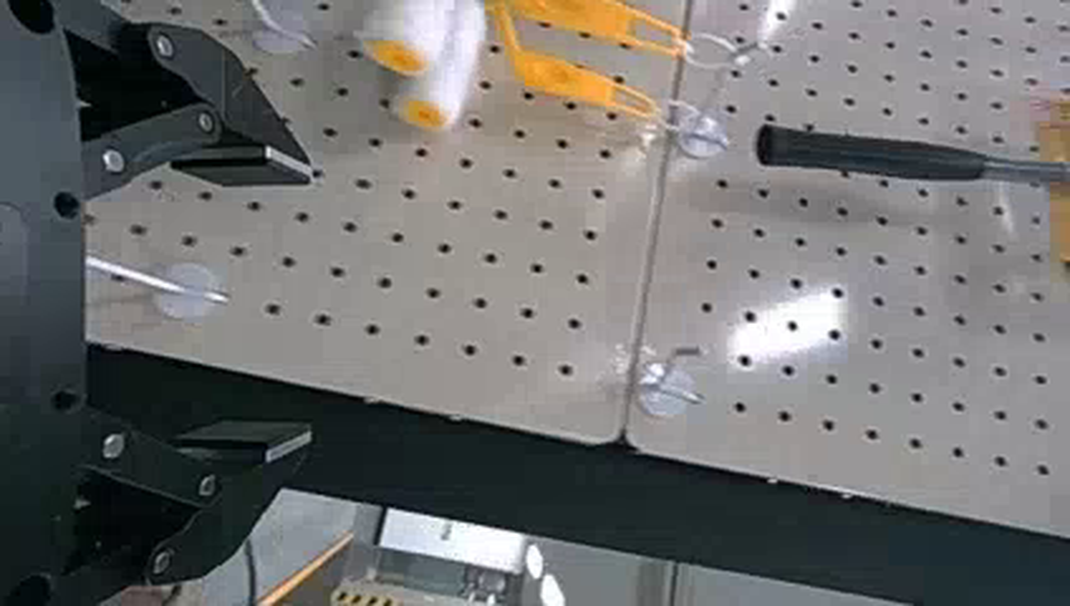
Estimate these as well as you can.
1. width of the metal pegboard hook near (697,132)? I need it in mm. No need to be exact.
40 mm
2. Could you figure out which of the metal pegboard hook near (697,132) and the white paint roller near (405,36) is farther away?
The metal pegboard hook
